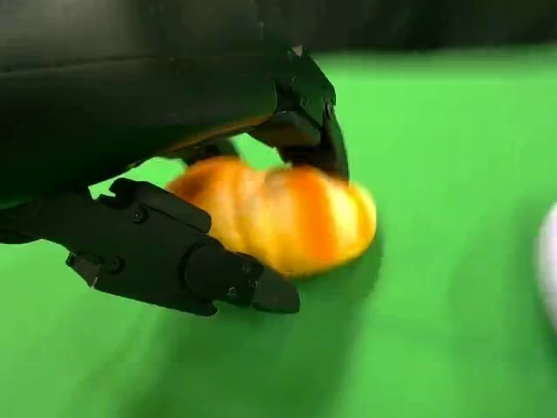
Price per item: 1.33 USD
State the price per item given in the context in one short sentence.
The price per item is 1.33 USD.

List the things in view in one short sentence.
A black robotic gripper, an orange and yellow bread-like item, a green surface and part of a whitish object at the right edge are in view.

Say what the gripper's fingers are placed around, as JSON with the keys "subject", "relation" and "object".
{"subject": "gripper fingers", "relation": "around", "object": "orange and yellow bread-like item"}

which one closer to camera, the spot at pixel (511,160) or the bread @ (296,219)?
The bread @ (296,219) is in front.

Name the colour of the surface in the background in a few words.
Bright green

